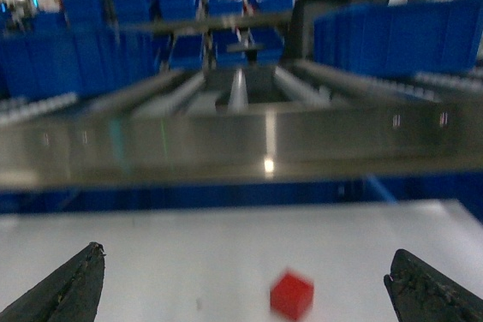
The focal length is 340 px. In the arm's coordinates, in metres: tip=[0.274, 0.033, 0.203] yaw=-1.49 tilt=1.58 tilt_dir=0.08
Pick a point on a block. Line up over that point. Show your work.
Block: at (292, 295)
Going straight down, the gripper lands: below the image
Error right in the image ≈ 0.051 m
Error up in the image ≈ 0.171 m
Image right, in the arm's axes = (cos(yaw), sin(yaw)) = (cos(-1.49), sin(-1.49)) = (0.081, -0.997)
Image up, in the arm's axes = (-sin(yaw), cos(yaw)) = (0.997, 0.081)
Move = error right × image right + error up × image up = 0.051 × (0.081, -0.997) + 0.171 × (0.997, 0.081) = (0.175, -0.037) m
Target = tip + move = (0.274, 0.033) + (0.175, -0.037) = (0.449, -0.004) m
Length of the move = √(0.175² + (-0.037)²) = 0.179 m
Lined up to begin with (within 0.02 m)? 0.179 ≥ 0.02, so no
